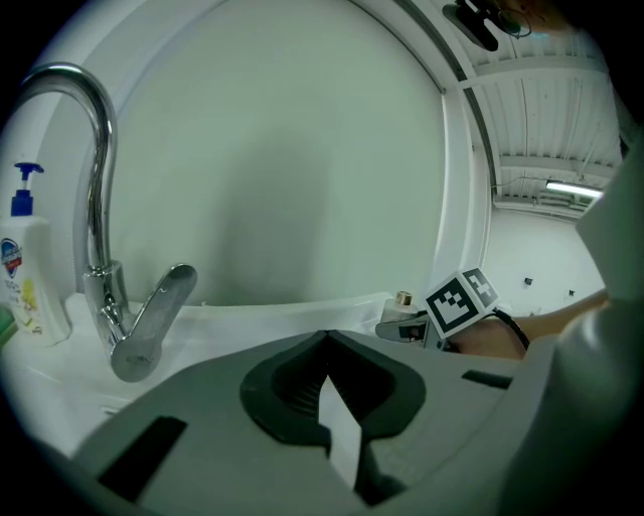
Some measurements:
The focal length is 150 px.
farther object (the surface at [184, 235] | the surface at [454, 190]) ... the surface at [454, 190]
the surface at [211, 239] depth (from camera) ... 26.8 cm
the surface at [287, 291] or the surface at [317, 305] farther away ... the surface at [287, 291]
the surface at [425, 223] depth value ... 76.3 cm
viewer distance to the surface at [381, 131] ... 45.6 cm
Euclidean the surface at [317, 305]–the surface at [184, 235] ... 29.7 cm
